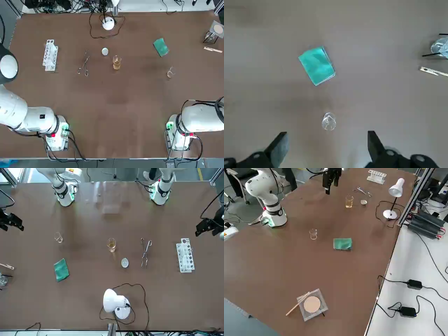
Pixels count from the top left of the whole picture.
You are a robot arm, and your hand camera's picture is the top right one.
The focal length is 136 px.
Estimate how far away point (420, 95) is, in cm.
63.6
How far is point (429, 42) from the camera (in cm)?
59.8
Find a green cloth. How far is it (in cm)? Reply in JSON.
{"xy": [316, 66], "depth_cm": 59.0}
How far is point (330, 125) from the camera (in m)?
0.65
